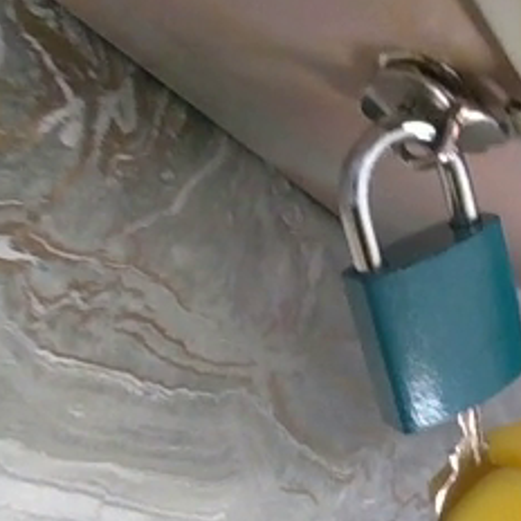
The real-world length of the padlock comes to approximately 4cm.
The depth of the padlock is 12cm.
